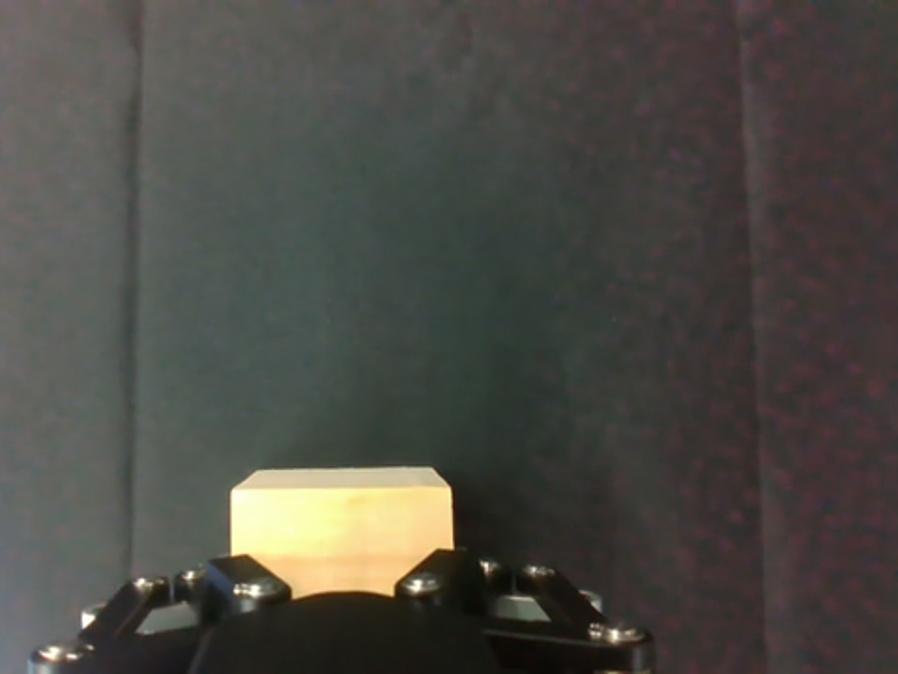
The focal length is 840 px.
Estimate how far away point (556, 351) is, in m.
0.291
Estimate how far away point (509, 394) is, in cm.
29.0
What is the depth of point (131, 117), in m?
0.302
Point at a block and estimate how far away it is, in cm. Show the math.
Position in the image: (339, 527)
Edge pixels: (230, 534), (451, 529)
Size in the image = √((451 - 230)² + (534 - 529)²) = 221 px
Physical size ≈ 4.9 cm
Depth = focal length × physical size / size in the image = 840 × 4.9 / 221 = 18.6 cm
